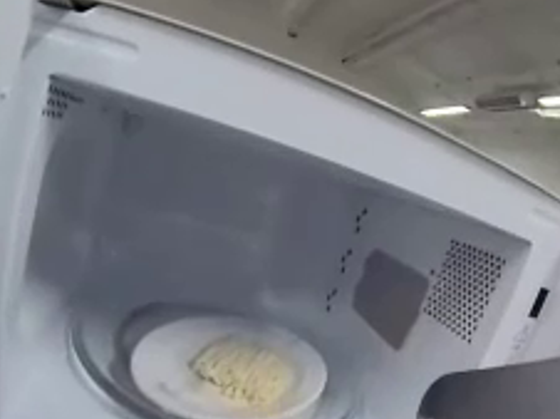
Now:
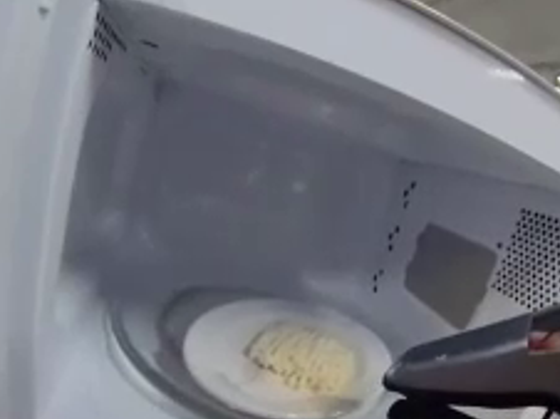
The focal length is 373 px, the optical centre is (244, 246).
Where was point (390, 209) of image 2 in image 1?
[344, 233]
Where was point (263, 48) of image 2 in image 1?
[187, 116]
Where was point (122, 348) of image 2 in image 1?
[80, 358]
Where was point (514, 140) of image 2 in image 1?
[415, 188]
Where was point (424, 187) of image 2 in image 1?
[374, 214]
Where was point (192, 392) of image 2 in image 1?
[136, 399]
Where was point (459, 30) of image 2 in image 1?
[361, 96]
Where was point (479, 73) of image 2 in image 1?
[380, 132]
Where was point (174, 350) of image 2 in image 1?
[125, 361]
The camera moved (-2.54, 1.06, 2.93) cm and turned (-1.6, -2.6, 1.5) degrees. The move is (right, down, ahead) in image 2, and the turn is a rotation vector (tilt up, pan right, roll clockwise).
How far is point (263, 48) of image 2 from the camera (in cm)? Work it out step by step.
Same point in image 1: (187, 116)
Lens distortion: too large to triangulate
Depth by eye ≈ 12.2 cm
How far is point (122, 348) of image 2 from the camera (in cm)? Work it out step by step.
Same point in image 1: (80, 358)
Lens distortion: too large to triangulate
Depth by eye ≈ 21.4 cm
